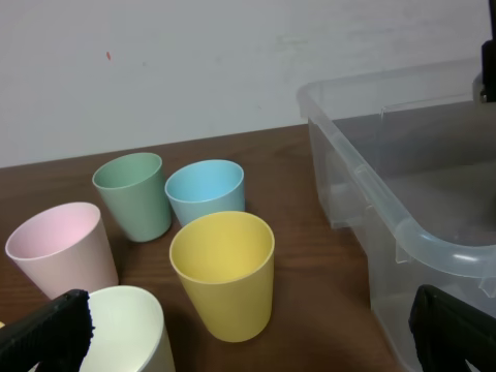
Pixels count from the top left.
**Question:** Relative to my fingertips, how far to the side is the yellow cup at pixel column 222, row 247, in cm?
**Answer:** Left by 1.8 centimetres

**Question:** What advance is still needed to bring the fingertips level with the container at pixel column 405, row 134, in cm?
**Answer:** 30.6 centimetres

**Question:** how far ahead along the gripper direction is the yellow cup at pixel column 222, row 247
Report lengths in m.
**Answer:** 0.162 metres

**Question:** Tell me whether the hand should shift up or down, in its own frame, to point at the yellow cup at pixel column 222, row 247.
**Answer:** Down

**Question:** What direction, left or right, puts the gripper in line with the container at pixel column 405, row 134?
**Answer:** Right

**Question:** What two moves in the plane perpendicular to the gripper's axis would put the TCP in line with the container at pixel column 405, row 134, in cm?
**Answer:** Right by 18.8 centimetres; down by 4.5 centimetres

